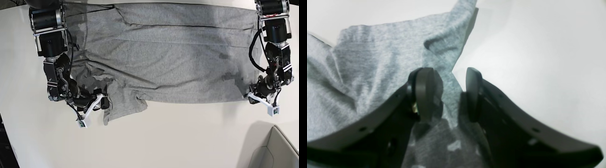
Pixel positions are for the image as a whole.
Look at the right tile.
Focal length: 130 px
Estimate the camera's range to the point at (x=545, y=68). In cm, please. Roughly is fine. Roughly 12 centimeters.
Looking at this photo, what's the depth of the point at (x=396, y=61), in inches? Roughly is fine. That's 5 inches.
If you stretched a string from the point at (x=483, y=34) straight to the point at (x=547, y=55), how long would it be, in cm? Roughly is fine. ~6 centimeters
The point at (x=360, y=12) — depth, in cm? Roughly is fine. It's roughly 16 centimeters from the lens.
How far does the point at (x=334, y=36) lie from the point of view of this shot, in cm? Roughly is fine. Roughly 16 centimeters from the viewpoint.
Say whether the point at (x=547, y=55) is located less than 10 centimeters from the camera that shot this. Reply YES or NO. NO
